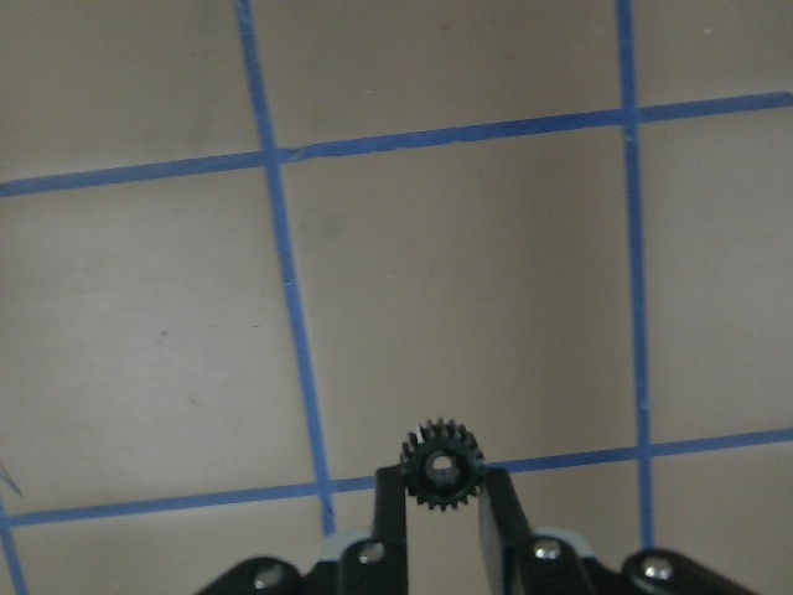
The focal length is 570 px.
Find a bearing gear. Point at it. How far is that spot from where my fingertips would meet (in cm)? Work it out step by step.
Where the fingertips would meet: at (442, 509), depth ≈ 16.0 cm
Bearing gear: at (441, 459), depth ≈ 16.3 cm
Forward = object depth − fingertip depth = 16.3 − 16.0 = 0.3 cm
Right of the fingertips ≈ 0.0 cm
Down from the fingertips ≈ -1.3 cm
Distance = √(forward² + right² + down²) = √(0.3² + 0.0² + (-1.3)²) = 1.3 cm
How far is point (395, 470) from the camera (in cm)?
15.4
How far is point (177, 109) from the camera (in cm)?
37.1
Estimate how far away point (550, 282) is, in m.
0.399
